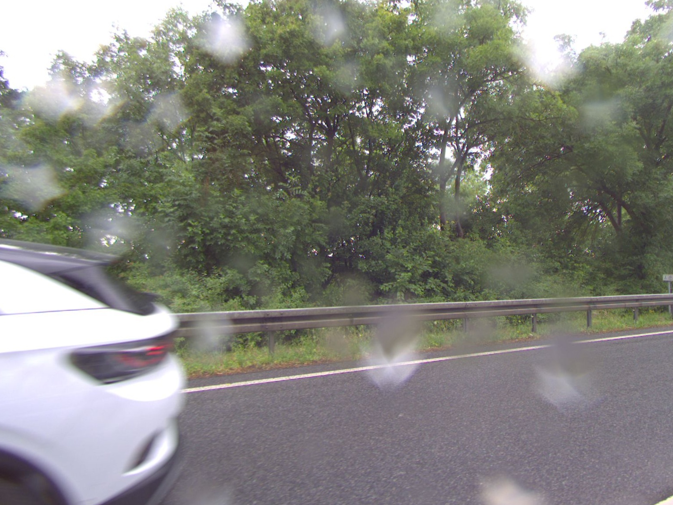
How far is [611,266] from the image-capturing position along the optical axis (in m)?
16.2

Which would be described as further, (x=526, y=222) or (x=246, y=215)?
(x=526, y=222)

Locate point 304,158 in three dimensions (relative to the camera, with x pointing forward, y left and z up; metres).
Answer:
(11.00, 0.80, 2.26)

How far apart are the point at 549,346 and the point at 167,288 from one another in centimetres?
731

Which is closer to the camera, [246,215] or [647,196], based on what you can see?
[246,215]

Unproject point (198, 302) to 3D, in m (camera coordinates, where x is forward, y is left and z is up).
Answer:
(2.11, 0.66, -0.23)

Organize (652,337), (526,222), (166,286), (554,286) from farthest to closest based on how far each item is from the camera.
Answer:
(526,222) > (554,286) > (652,337) > (166,286)

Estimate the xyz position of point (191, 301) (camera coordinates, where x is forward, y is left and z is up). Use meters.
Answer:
(2.15, 0.71, -0.23)

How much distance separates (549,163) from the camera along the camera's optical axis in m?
15.9

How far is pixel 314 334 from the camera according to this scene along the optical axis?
857 centimetres

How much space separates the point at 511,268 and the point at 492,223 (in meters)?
4.18

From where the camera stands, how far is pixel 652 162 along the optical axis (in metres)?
17.1

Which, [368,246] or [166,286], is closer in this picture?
[166,286]

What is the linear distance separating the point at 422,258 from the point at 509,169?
9796 millimetres

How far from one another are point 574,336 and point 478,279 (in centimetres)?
331

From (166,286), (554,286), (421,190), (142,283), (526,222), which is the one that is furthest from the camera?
(526,222)

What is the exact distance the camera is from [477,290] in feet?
38.7

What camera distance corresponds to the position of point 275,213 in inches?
375

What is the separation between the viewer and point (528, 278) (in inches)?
536

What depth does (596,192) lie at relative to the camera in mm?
18153

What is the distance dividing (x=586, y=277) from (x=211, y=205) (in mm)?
13598

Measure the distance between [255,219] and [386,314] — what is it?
378 cm

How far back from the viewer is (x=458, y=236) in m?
13.9
